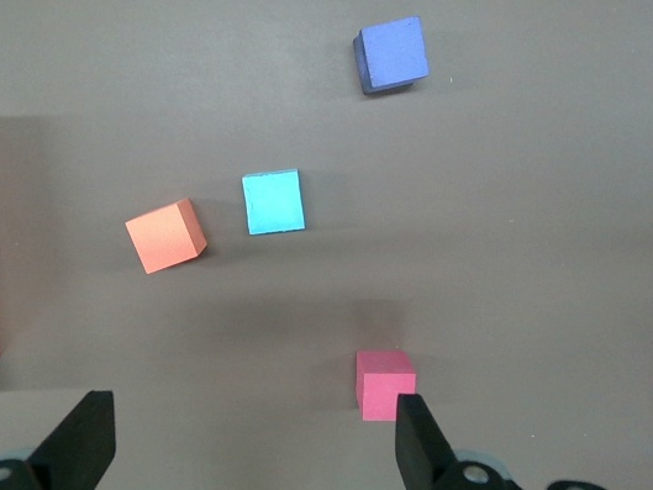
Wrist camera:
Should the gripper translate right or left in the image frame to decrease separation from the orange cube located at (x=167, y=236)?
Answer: left
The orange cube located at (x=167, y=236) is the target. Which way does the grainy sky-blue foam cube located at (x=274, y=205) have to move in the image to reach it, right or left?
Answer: left
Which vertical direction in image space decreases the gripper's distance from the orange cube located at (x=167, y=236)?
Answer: up
